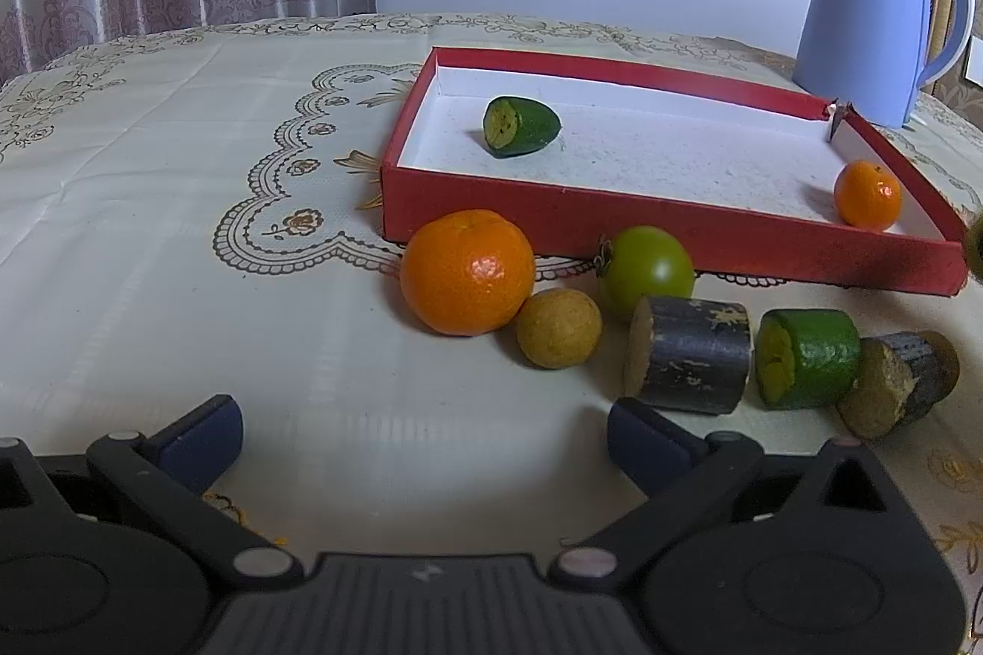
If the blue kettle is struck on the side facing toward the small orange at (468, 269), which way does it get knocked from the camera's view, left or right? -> Right
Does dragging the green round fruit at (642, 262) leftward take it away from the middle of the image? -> No
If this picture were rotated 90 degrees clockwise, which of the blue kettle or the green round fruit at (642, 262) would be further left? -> The green round fruit
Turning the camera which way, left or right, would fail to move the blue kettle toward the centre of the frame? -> Left
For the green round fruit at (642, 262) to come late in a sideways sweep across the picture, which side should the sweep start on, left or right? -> Left
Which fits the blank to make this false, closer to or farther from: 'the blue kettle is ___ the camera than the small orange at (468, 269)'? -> Closer to
